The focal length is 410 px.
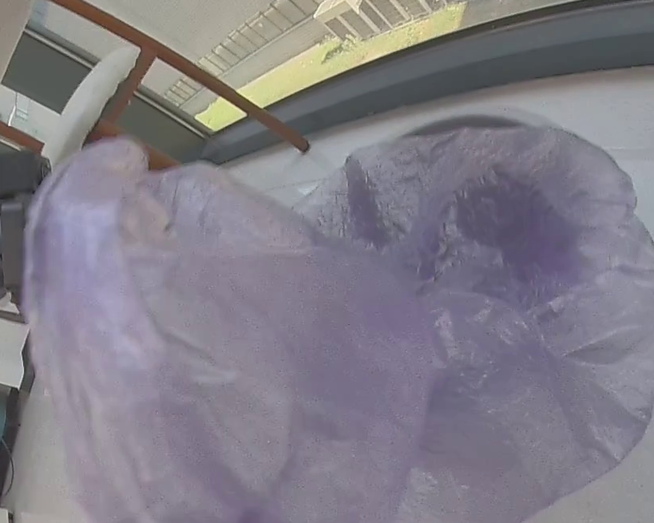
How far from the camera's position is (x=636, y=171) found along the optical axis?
0.40 metres

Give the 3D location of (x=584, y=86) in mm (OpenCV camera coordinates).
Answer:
(333, -242, 492)

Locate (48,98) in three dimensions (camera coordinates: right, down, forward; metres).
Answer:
(-0.749, -0.483, 1.005)

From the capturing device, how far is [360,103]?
2.557 ft

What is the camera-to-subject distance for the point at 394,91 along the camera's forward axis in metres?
0.71

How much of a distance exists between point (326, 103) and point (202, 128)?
57.7 centimetres

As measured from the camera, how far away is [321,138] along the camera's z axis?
0.88m

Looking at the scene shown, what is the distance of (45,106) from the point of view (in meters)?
1.00

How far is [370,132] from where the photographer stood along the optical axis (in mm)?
771

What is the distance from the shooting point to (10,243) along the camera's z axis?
0.21 meters

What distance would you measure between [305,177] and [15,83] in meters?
0.86

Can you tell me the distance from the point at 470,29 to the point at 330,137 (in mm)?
340

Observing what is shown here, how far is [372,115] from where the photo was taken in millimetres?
788

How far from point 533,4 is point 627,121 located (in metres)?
0.23

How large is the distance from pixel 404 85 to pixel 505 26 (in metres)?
0.19

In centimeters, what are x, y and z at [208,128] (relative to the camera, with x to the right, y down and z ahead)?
(-36.1, -41.8, 126.7)

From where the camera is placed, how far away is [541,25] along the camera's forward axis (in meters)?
0.52
